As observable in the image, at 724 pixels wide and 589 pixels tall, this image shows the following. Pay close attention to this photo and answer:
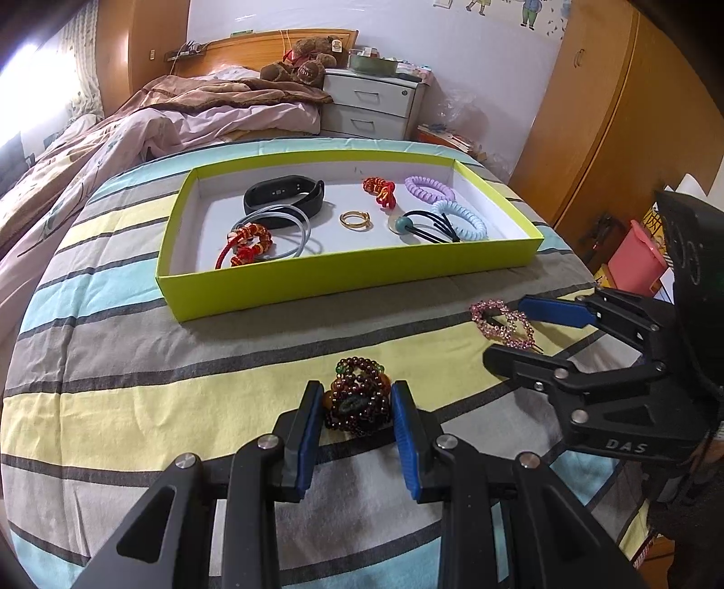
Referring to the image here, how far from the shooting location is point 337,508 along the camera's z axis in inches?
3.77

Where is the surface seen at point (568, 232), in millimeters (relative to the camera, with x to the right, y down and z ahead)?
(715, -288, 722)

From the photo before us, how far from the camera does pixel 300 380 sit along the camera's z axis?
0.129m

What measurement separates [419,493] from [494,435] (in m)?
0.083

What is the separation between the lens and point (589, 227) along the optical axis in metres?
0.667

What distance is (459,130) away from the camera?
3.967 ft

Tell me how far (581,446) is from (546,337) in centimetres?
10.9

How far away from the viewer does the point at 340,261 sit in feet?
0.461

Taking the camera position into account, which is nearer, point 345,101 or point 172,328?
point 172,328

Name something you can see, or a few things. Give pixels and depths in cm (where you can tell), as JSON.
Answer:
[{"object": "green tray", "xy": [344, 281], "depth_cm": 15.6}, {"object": "striped bedcover", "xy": [136, 408], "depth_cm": 10.0}, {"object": "garnet bead bracelet", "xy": [360, 401]}]

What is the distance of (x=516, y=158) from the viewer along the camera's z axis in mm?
1226

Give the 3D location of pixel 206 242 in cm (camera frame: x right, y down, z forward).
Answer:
(-11.1, -5.4, 17.5)

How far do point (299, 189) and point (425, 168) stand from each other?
0.147m

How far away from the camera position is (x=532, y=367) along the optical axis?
11.9cm

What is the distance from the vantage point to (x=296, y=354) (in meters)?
0.137

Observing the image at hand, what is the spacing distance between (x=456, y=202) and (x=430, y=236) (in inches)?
4.04

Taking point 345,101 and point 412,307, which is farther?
point 345,101

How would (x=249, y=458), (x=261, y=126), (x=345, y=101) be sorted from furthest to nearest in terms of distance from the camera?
(x=345, y=101) > (x=261, y=126) > (x=249, y=458)
